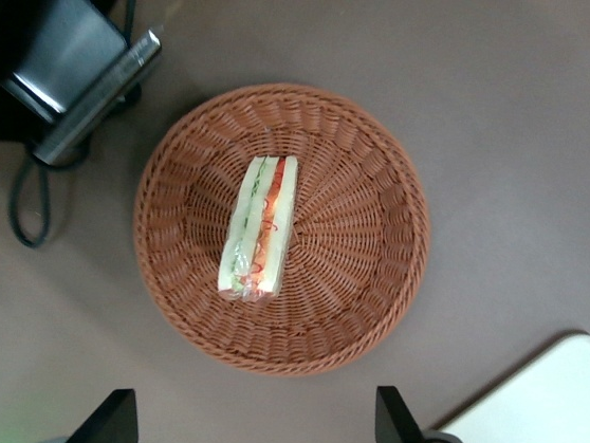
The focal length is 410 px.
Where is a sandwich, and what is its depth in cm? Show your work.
Pixel: (259, 224)
Opposite edges: (230, 221), (290, 233)
Apparent span = sqrt((290 - 230)^2 + (233 - 221)^2) = 61 px
Real span: about 5.5 cm
Distance from the camera = focal length * real span / apparent span = 410 * 5.5 / 61 = 37.0 cm
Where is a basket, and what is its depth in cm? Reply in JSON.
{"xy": [391, 227], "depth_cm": 42.6}
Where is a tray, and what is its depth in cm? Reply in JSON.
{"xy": [560, 407], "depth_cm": 48.9}
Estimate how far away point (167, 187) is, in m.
0.416
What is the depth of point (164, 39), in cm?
41.9
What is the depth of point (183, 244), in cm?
45.3
